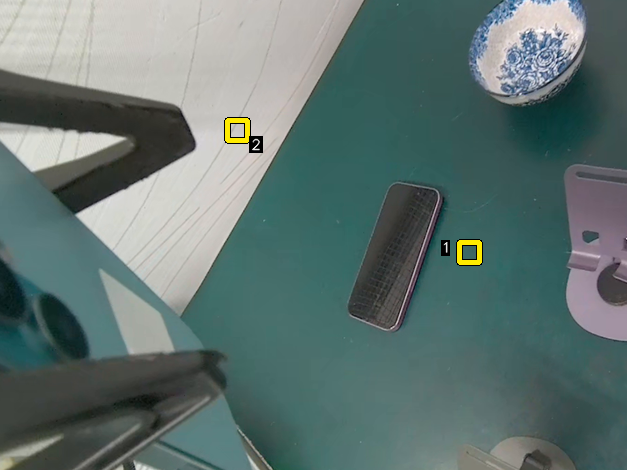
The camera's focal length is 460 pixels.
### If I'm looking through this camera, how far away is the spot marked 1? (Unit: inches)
17.0 inches.

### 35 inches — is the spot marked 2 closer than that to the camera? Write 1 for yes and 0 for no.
1

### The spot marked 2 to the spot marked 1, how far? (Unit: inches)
15.5 inches.

